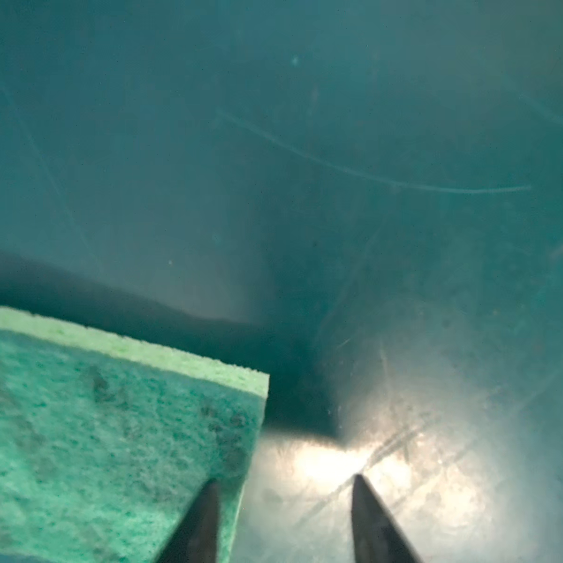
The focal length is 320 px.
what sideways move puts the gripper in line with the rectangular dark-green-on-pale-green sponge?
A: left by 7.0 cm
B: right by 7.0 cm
A
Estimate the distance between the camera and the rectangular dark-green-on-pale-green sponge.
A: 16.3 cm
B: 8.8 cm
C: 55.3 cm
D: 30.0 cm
B
